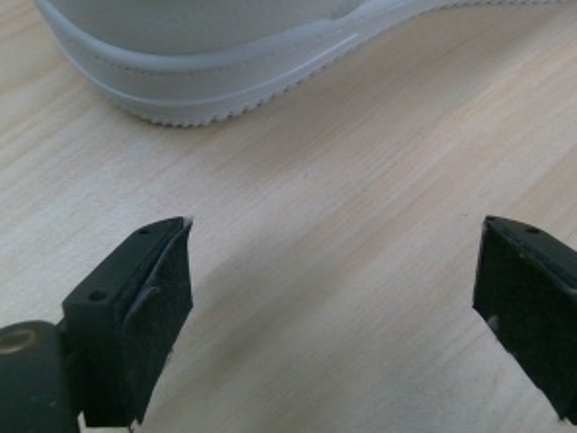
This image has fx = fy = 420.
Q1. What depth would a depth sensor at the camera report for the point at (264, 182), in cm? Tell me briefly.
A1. I'd estimate 14.2 centimeters.

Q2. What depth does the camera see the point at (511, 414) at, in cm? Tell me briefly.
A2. Maybe 14.0 centimeters.

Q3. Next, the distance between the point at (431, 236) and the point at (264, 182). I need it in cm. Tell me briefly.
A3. Roughly 6.1 centimeters.

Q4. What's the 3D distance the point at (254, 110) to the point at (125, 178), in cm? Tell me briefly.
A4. ~4.8 centimeters

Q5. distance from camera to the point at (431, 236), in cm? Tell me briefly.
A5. Close to 14.6 centimeters.

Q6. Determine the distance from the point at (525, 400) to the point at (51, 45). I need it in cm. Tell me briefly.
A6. About 19.9 centimeters, straight-line.

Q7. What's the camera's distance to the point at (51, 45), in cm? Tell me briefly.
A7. Around 14.0 centimeters.

